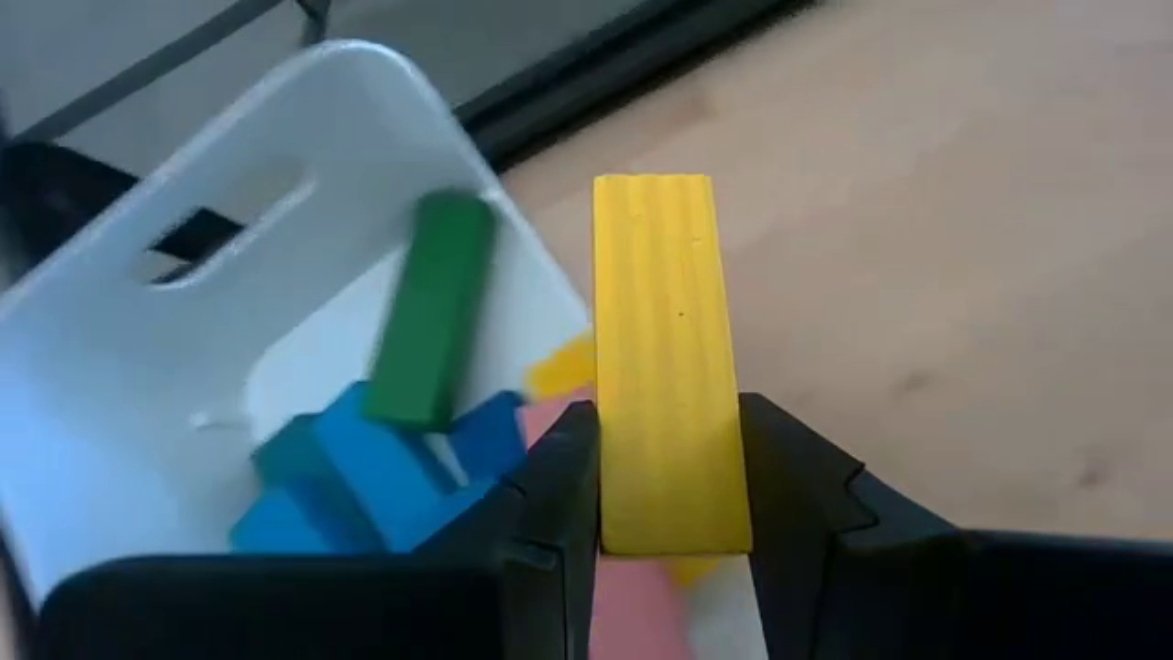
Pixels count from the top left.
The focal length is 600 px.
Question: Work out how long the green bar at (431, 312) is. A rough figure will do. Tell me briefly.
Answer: My estimate is 77 mm.

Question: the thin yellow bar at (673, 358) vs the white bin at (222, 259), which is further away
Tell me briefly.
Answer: The white bin sits farther back.

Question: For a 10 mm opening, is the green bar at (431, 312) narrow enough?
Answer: No.

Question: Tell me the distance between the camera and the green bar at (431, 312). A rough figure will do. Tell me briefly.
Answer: The green bar at (431, 312) sits about 184 mm away.

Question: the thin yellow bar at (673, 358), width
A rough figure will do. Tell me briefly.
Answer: Maybe 22 mm.

